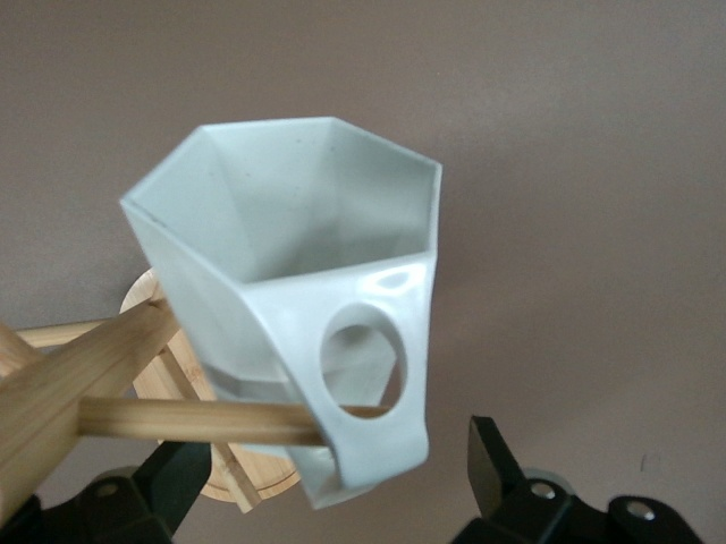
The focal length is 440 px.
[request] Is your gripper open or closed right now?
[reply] Open
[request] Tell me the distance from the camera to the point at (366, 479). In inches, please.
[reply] 4.1 inches.
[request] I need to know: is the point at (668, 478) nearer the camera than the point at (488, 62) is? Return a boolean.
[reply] False
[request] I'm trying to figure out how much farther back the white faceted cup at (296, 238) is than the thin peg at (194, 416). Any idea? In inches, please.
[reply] 3.2 inches.
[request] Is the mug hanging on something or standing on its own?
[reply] Hanging on a wooden peg
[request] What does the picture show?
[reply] A white, angular mug hangs by its handle from a peg of a wooden mug tree with a round base, with black gripper fingers at the bottom of the view.
